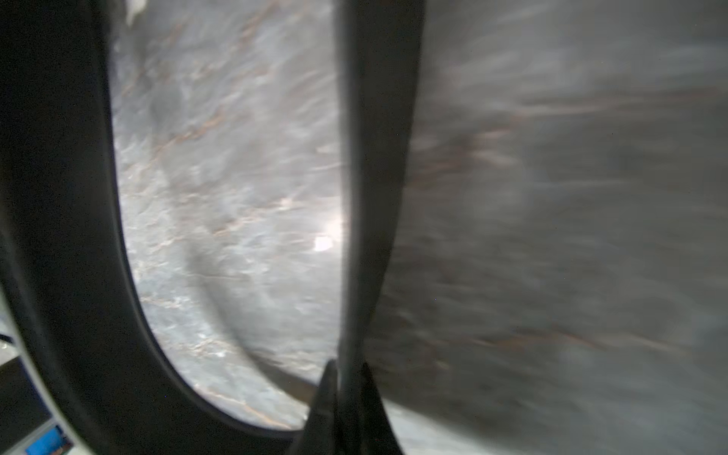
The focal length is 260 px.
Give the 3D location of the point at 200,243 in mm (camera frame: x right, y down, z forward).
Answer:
(-64, 6, 108)

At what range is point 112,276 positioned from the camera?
13.9cm

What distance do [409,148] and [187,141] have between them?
78 millimetres

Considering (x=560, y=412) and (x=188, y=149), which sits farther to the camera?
(x=188, y=149)

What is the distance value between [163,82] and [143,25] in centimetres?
1.5

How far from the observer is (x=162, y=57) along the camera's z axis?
0.267 feet

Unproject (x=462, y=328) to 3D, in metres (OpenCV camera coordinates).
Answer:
(0.031, 0.027, 0.072)

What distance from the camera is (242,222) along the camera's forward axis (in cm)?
9.3

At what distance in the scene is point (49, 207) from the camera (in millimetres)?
113

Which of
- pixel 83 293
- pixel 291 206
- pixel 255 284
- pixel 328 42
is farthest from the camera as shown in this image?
pixel 83 293

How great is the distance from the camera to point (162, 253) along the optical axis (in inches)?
4.84

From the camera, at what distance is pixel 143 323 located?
0.156m

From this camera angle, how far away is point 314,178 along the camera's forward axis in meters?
0.074

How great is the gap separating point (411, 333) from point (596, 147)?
0.062m

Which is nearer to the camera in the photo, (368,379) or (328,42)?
(328,42)

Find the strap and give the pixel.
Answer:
(374, 158)

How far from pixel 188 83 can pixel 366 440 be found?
10.7 centimetres

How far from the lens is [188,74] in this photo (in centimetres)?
8.0
